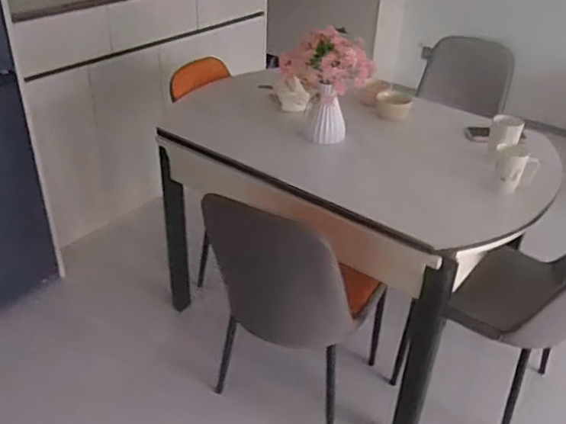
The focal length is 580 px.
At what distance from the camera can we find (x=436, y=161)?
1.760m

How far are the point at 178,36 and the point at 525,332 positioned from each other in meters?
1.889

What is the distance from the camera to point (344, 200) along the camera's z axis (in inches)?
73.36

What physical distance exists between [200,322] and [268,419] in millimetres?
484

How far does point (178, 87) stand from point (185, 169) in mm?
314

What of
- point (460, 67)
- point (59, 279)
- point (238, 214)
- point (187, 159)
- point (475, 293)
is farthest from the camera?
point (460, 67)

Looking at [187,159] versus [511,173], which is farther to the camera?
[187,159]

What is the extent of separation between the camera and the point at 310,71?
1.506 metres

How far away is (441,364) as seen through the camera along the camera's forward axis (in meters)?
2.329

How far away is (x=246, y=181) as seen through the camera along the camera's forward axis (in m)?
1.836

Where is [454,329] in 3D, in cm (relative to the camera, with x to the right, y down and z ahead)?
(69.0, 47.2, 232.0)

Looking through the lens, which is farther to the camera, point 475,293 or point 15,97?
point 15,97

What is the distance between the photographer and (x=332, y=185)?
1.866m

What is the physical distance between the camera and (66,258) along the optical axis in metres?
2.217

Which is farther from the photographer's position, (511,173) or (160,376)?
(160,376)

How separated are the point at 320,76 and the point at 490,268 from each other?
2.266 ft

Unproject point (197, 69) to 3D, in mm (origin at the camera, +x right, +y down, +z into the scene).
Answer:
(-296, -493, 1984)

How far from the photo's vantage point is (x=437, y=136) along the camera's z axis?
5.754 ft

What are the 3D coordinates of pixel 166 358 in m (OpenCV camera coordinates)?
(-0.477, 0.599, 2.360)

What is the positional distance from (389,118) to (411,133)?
84 millimetres

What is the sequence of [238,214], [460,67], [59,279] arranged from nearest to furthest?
[238,214], [59,279], [460,67]

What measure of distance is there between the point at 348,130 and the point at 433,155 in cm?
27.5

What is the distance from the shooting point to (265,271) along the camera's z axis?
1.492 metres
